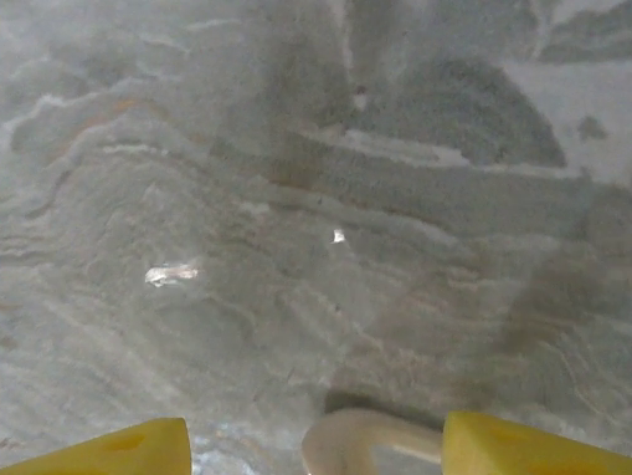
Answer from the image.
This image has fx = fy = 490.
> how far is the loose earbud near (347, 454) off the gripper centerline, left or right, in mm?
right: 7 millimeters
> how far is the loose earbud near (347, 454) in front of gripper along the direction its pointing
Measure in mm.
~11 millimeters
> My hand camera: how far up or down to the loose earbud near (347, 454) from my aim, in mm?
down: 17 millimeters
